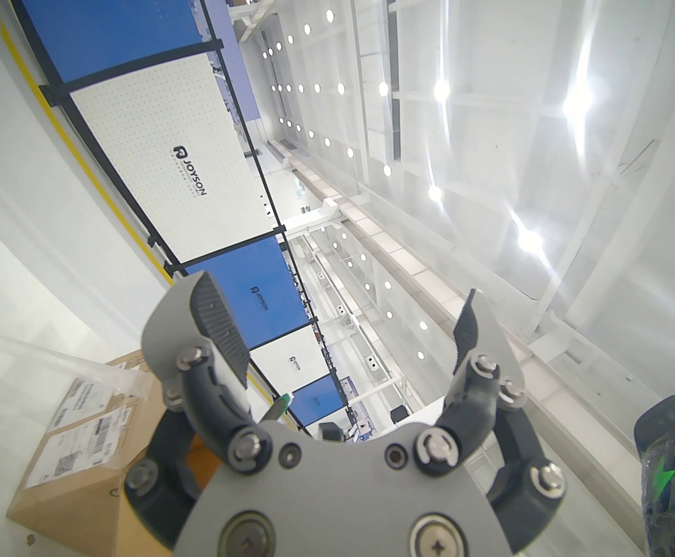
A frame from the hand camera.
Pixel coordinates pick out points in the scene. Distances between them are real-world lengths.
The distance separating the point at x=320, y=236 and the point at x=295, y=329 is roughly 1112 centimeters.
The point at x=295, y=329 sits deeper in the scene than the point at x=103, y=275, by 213 centimeters.
Straight-line distance, the point at x=220, y=66 to the point at x=179, y=243: 150 centimeters.
The depth gap between the point at x=220, y=66 and the farther point at x=141, y=243 is 32 centimeters.
